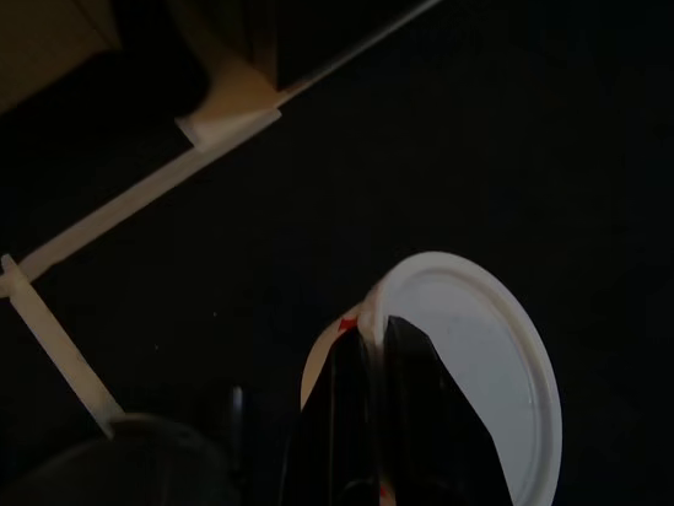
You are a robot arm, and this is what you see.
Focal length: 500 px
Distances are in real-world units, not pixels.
The segment joining point (x=523, y=345) and point (x=122, y=353) has a length of sixty centimetres.
Seen from the camera, point (x=399, y=15) lies further off than the round white lid at (x=485, y=369) by about fifty-eight centimetres.
The 3D distance between the round white lid at (x=485, y=369) and point (x=104, y=385) comes to sixty-one centimetres.
From the look of it, point (x=122, y=353) is sixty-three centimetres from the camera.
The estimated depth of point (x=201, y=369) from the camera is sixty-four centimetres.
